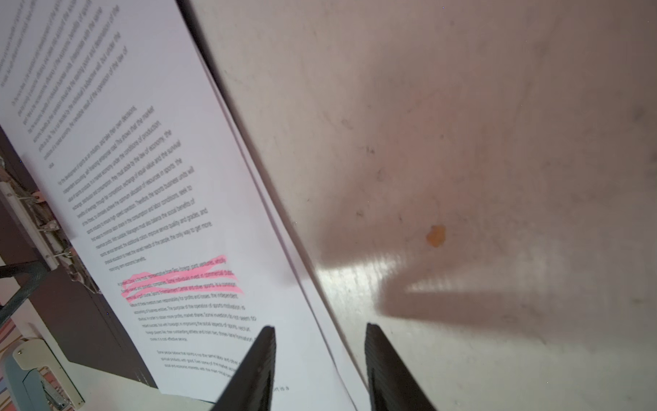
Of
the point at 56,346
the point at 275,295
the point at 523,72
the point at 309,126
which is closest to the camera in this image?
the point at 523,72

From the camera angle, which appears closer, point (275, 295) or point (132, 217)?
point (275, 295)

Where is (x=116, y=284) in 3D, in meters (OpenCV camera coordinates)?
(-0.178, 0.062, 0.199)

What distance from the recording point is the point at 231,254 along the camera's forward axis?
128mm

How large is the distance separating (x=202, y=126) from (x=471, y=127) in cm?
10.4

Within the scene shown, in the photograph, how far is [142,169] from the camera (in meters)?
0.132

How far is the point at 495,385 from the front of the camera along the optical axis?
0.320ft

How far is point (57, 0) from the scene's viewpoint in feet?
0.369

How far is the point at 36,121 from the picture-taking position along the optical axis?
0.524 ft

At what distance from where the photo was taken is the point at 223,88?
96mm

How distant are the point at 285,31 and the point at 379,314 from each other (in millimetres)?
108

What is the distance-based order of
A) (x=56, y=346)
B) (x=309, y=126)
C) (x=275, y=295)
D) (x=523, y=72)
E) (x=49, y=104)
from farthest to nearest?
1. (x=56, y=346)
2. (x=49, y=104)
3. (x=275, y=295)
4. (x=309, y=126)
5. (x=523, y=72)

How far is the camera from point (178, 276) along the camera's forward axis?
15.7 cm

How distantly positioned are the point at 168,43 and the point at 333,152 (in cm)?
8.3

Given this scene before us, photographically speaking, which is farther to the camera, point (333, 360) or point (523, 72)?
point (333, 360)

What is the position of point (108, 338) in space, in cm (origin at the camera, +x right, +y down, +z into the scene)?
(-23.9, 13.5, 25.8)

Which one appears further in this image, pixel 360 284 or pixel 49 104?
pixel 49 104

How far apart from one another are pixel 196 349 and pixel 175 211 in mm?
110

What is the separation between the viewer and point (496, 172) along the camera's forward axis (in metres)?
0.073

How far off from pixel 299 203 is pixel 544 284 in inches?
3.37

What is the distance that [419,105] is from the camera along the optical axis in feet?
0.241

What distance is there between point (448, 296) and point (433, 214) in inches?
1.21

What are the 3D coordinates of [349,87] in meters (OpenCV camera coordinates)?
(0.007, -0.036, 0.079)
